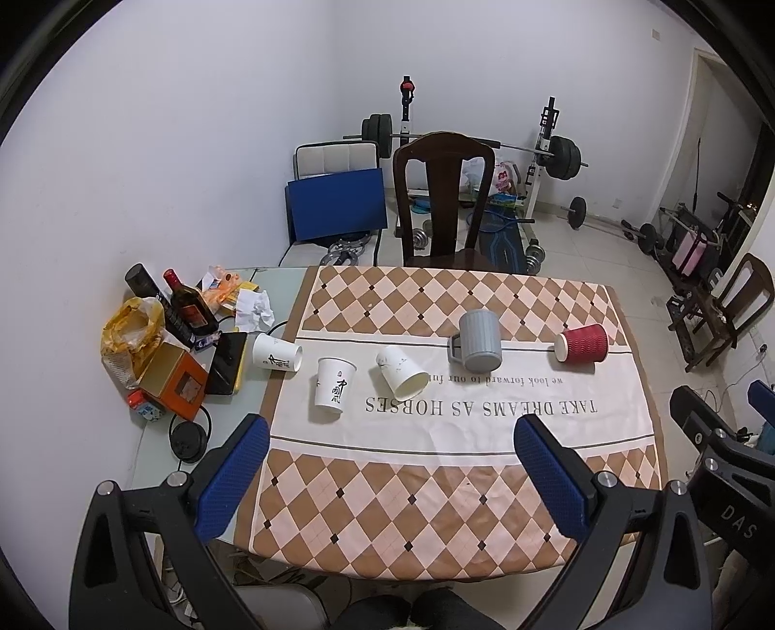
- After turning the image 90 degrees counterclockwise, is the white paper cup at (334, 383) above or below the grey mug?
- below
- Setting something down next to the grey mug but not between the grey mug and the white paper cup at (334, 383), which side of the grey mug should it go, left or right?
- right
